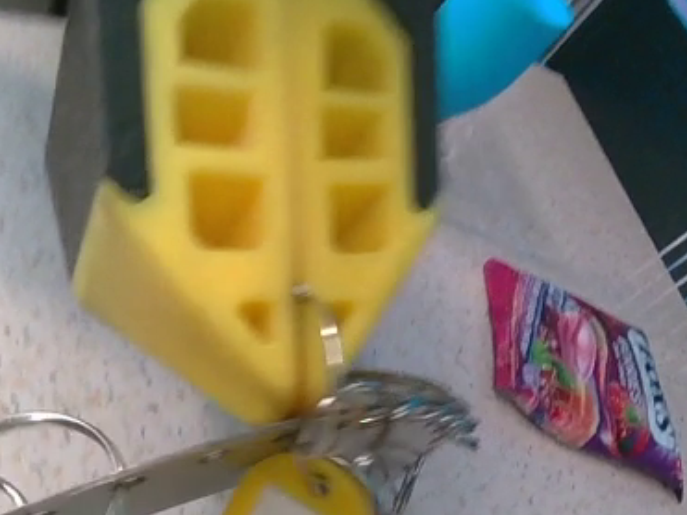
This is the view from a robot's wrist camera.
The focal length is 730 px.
Please report the distance between the lens and point (150, 87). Reply in plain English.
From the look of it, point (150, 87) is 9.3 centimeters from the camera.
Please tell me the depth of point (56, 452) as seen from the camera. Reply in plain English.
Looking through the camera, point (56, 452) is about 27.8 centimeters away.
Which sits further from the lens, point (315, 93) or point (528, 182)? Reply in plain English.
Measured from the camera, the farther of point (528, 182) and point (315, 93) is point (528, 182).
Can you estimate how far point (582, 373) is from point (236, 93)? Reply in plain English.
The estimated distance from point (582, 373) to point (236, 93) is 39.9 centimeters.
